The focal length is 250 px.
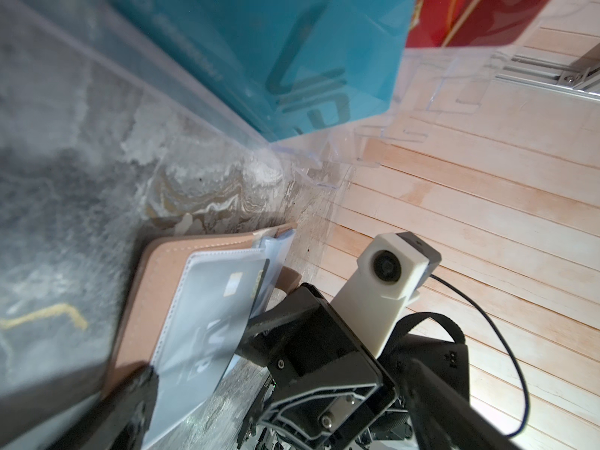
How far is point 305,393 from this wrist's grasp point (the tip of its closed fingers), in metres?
0.059

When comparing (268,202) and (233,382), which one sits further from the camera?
(233,382)

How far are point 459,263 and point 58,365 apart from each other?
0.795 m

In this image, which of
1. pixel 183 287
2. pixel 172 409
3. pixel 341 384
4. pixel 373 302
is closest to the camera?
pixel 183 287

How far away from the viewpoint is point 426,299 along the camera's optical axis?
722mm

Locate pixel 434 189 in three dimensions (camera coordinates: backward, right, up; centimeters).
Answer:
(-68.7, 34.4, 8.6)

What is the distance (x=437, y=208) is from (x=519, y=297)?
0.927 feet

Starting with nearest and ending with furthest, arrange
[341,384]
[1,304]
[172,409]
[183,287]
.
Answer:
[1,304], [183,287], [172,409], [341,384]

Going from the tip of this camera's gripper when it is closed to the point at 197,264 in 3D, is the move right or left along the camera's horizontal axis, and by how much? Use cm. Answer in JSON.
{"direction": "left", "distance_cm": 3.0}

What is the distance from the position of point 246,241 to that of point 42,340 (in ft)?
0.265

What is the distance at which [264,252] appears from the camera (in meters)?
0.151

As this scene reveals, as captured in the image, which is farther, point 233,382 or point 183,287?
point 233,382

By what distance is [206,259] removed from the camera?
3.77 inches

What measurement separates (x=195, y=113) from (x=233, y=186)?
1.51 inches

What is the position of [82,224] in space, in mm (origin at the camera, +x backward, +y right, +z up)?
(-52, -49, 0)

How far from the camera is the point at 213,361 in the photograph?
0.139m

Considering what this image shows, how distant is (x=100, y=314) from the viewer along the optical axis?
65 mm

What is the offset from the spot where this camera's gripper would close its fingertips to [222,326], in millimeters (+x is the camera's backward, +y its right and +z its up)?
(-37, -33, 2)

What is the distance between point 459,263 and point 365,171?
0.332 meters

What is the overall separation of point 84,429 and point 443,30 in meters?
0.144

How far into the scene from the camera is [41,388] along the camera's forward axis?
0.182 feet

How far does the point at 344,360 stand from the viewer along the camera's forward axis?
0.156m

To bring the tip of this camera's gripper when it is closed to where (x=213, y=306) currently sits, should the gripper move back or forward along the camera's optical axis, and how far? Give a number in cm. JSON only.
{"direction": "forward", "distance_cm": 2.0}

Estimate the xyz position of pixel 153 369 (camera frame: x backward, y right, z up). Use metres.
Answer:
(-0.088, -0.055, -0.050)

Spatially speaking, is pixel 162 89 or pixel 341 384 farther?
pixel 341 384

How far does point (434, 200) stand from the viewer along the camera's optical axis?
69.0 cm

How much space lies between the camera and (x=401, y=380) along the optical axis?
3.90 inches
